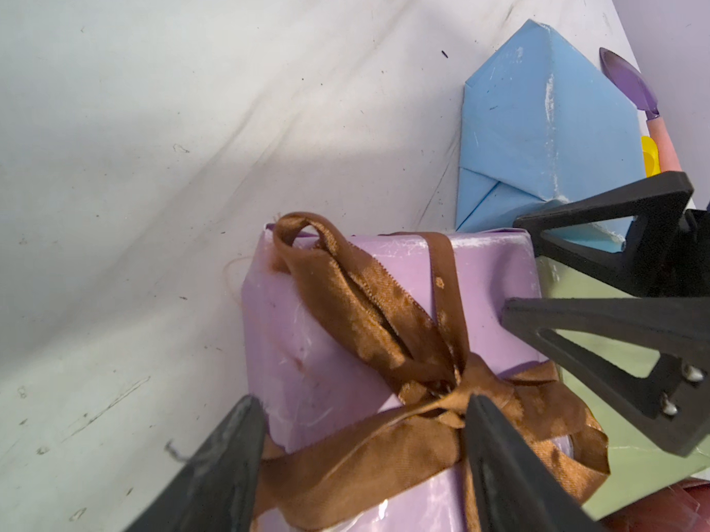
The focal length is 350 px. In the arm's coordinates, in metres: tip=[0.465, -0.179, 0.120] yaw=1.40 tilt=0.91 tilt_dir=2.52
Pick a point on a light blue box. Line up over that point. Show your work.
Light blue box: at (543, 128)
Going straight down, the gripper lands at: (343, 405)
Error right in the picture ≈ 0.138 m
Error up in the picture ≈ 0.137 m
Picture right, in the arm's axes = (cos(yaw), sin(yaw)) = (cos(1.40), sin(1.40)) = (0.170, 0.985)
Picture up, in the arm's axes = (-sin(yaw), cos(yaw)) = (-0.985, 0.170)
Move = error right · picture right + error up · picture up = 0.138 · (0.170, 0.985) + 0.137 · (-0.985, 0.170) = (-0.111, 0.159) m
Target = tip + move = (0.465, -0.179) + (-0.111, 0.159) = (0.354, -0.020) m
Length of the move = √((-0.111)² + 0.159²) = 0.194 m
Lined up to begin with (within 0.02 m)? 0.194 ≥ 0.02, so no
